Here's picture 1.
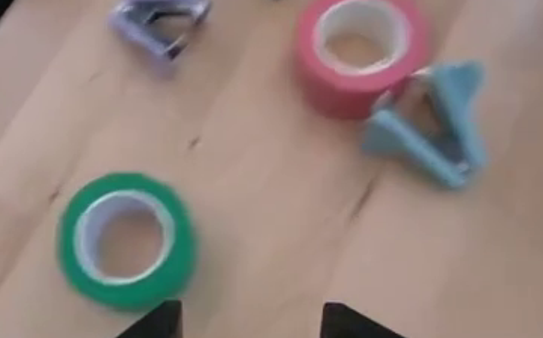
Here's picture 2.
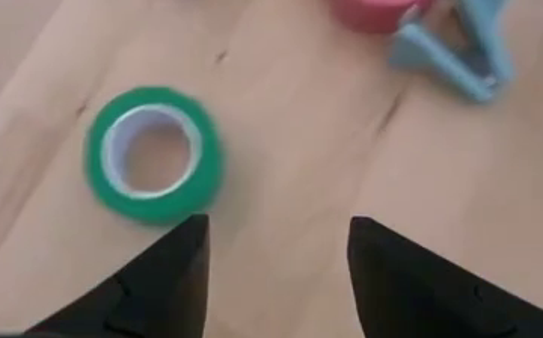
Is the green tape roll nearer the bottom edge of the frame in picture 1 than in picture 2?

yes

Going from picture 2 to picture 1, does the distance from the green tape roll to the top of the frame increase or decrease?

increase

